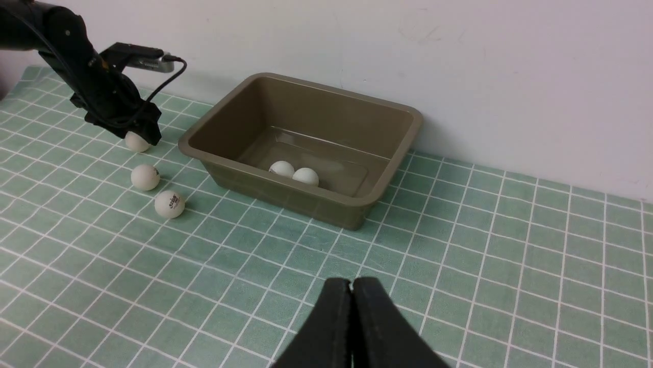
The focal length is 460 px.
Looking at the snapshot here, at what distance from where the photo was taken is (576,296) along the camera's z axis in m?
0.565

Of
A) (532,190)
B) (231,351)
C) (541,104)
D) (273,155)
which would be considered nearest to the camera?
(231,351)

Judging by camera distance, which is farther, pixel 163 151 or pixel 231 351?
pixel 163 151

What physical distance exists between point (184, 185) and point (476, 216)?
44.5cm

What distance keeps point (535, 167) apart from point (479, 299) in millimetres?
254

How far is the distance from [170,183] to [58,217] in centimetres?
16.2

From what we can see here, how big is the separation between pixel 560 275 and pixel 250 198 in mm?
440

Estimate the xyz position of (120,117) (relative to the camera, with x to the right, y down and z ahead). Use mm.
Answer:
(-308, -107, 662)

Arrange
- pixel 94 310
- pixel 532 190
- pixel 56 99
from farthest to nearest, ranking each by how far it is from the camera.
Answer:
pixel 56 99 > pixel 532 190 > pixel 94 310

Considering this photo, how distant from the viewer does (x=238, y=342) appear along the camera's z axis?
1.765 ft

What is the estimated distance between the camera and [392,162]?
61.4cm

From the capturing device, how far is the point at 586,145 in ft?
2.135

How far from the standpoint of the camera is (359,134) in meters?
0.758

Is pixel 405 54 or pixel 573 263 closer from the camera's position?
pixel 573 263

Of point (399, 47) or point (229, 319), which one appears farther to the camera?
point (399, 47)

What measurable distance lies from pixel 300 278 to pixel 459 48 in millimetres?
372

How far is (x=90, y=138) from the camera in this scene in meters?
0.820

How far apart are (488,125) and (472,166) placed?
0.076 meters

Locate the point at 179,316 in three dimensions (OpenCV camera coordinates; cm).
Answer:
(-19.1, 15.0, 56.5)

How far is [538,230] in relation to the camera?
64.1cm

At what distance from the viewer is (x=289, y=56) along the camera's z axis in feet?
2.447

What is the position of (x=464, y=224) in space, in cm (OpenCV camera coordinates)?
(18.0, 4.5, 65.4)

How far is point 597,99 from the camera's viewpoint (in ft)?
1.973
